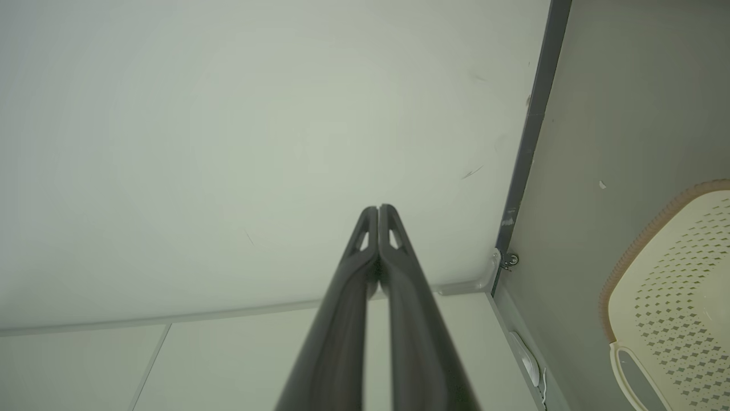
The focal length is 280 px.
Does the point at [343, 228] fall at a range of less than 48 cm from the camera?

nope

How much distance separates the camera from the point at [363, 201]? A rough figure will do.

approx. 72 cm

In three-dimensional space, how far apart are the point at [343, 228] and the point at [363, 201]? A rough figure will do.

approx. 9 cm

